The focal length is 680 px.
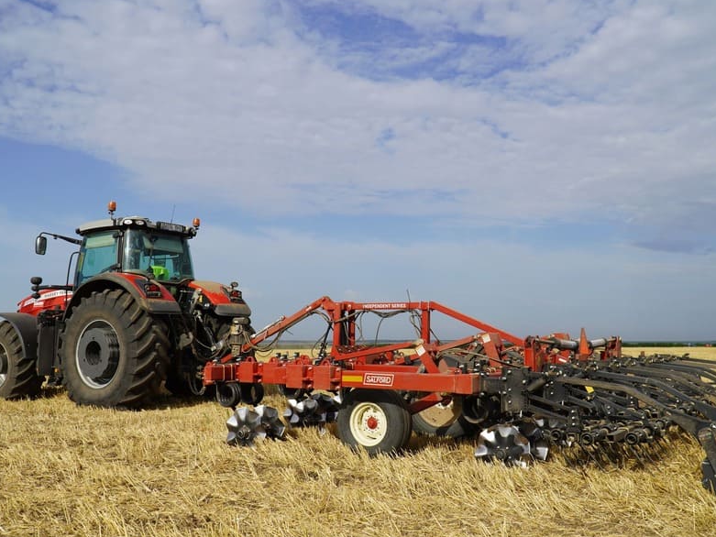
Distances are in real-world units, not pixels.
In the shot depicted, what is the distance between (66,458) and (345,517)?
7.89 feet

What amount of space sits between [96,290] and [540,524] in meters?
6.40

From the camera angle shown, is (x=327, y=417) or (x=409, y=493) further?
(x=327, y=417)

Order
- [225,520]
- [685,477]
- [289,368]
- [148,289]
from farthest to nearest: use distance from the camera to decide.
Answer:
[148,289] > [289,368] > [685,477] > [225,520]

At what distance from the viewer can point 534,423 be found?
16.9ft

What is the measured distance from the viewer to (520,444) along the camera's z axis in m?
4.84

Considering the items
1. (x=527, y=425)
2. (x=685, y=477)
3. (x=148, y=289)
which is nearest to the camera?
(x=685, y=477)

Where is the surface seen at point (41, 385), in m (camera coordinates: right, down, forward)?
(-4.16, 1.54, 8.89)

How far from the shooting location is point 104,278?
25.8ft

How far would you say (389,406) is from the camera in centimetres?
537

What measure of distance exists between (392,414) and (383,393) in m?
0.19

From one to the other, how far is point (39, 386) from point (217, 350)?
2956mm

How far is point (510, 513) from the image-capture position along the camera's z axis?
12.4 feet

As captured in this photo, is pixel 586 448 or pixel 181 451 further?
pixel 181 451

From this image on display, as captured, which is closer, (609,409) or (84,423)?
(609,409)

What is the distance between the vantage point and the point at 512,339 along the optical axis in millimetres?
6142

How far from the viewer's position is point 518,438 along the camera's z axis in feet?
15.9

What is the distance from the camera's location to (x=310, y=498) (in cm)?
402

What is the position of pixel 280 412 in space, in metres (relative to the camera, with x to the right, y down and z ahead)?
(-0.84, 1.59, 7.38)

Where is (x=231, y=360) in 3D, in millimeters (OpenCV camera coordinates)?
(-1301, 951, 6941)

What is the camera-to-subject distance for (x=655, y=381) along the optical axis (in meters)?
5.00

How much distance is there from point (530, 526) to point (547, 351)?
2.80m

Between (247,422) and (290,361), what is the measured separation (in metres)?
0.89
